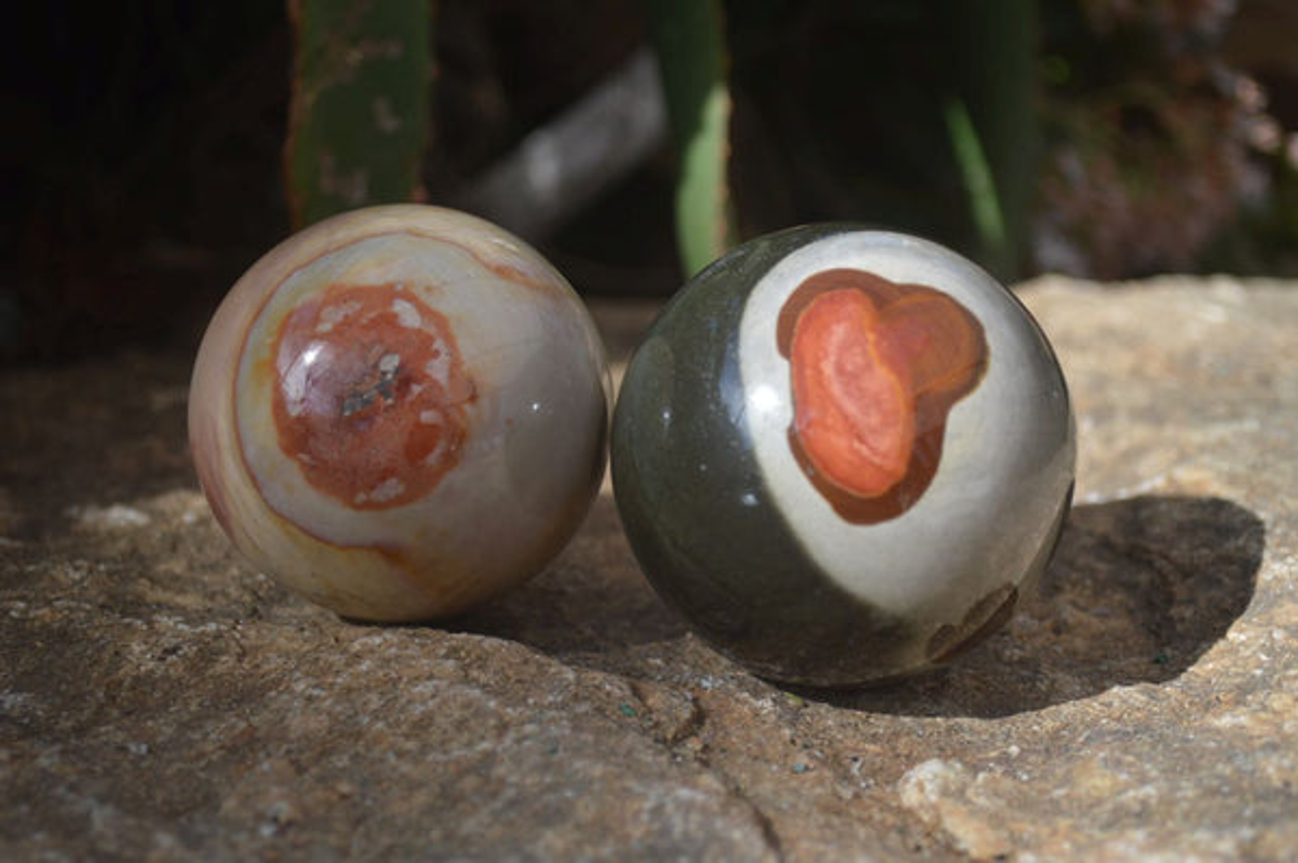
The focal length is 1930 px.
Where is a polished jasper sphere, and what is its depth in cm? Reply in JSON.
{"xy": [842, 455], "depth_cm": 24.7}
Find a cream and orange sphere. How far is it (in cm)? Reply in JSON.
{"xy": [401, 414], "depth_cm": 25.9}
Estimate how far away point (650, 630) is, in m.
0.29
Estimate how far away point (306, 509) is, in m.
0.26
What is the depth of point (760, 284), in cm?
26.0
